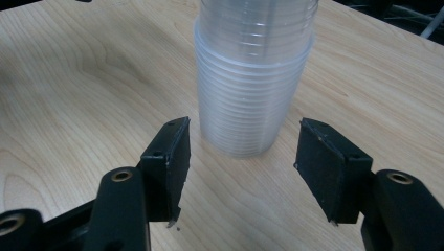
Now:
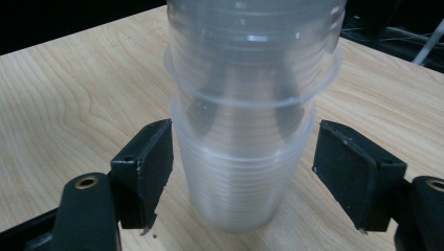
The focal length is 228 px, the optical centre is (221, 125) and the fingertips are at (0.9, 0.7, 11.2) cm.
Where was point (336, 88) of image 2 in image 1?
[333, 50]
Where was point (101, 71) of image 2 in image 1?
[113, 26]
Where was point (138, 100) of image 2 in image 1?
[150, 53]
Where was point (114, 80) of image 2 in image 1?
[127, 34]
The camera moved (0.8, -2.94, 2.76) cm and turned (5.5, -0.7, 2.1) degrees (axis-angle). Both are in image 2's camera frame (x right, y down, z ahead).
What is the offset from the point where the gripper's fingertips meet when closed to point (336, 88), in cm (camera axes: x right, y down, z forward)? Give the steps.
Same point in image 1: (333, 50)
Lens distortion: small
With the camera's turn undone = (333, 50) rotated by (-5.5, 0.7, -2.1) degrees = (331, 69)
Shift in y = 69 - 88 = -19 px
Pixels from centre = 69 - 125 = -56 px
Depth = (focal length * move down - pixels from centre * move ahead) / shift = (228 * (-2.94) - (-56) * 2.76) / (-19) = (-670.32 - (-154.56)) / (-19) = -515.76 / (-19) = 27.1 cm
Right of the camera = (x - centre x) * depth / focal length = (336 - 221) * 27.1 / 228 = 13.7 cm
Down from the camera = (y - centre y) * depth / focal length = (88 - 125) * 27.1 / 228 = -4.4 cm
From the fingertips = (right, down, depth) - fingertips = (13.7, -4.4, 27.1) - (0.9, 0.7, 11.2) = (12.8, -5.1, 15.9) cm
Between the fingers? no
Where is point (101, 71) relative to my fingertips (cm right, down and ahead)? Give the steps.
Same point in image 1: (113, 26)
Lens distortion: small
With the camera's turn undone = (113, 26) rotated by (-5.5, 0.7, -2.1) degrees = (117, 55)
Shift in x = 117 - 101 = 16 px
Pixels from centre = 117 - 221 = -104 px
Depth = (focal length * move right - pixels from centre * move ahead) / shift = (228 * 0.8 - (-104) * 2.76) / 16 = (182.4 - (-287.04)) / 16 = 469.44 / 16 = 29.3 cm
Right of the camera ~ -15.6 cm
Down from the camera ~ -6.9 cm
From the fingertips = (right, down, depth) - fingertips = (-15.6, -6.9, 29.3) - (0.9, 0.7, 11.2) = (-16.5, -7.6, 18.1) cm
Between the fingers? no
